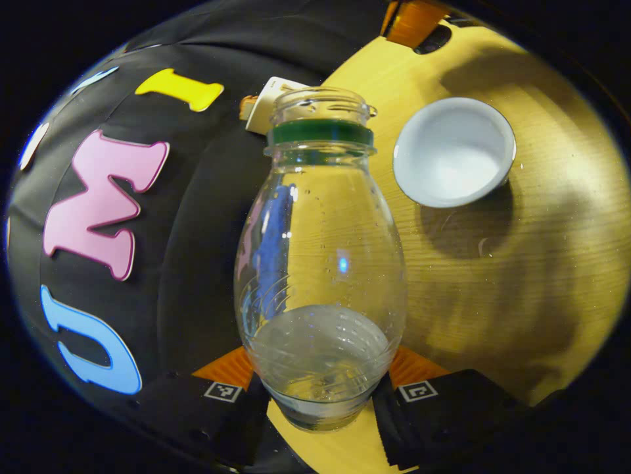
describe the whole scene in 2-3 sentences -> A clear bottle with a green ring at its neck sits between two dark gripper fingers with orange parts, and there's a little liquid in the bottom. To the right is a small white cup on a yellowish wood-grain surface. To the left, pink, blue and yellow letters lie on black material.
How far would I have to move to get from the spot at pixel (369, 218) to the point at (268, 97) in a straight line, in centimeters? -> 51.7 centimetres
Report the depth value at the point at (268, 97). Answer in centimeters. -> 39.5 centimetres
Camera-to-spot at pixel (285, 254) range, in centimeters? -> 6.8 centimetres
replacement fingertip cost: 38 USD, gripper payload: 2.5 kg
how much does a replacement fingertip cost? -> A replacement fingertip costs 38 USD.
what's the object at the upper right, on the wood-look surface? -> a small white cup or bowl
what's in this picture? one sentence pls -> A gripper's wide-angle view of a clear bottle with some liquid in it, with a small white cup on a wood-look surface to the right and colorful letters on black material to the left.
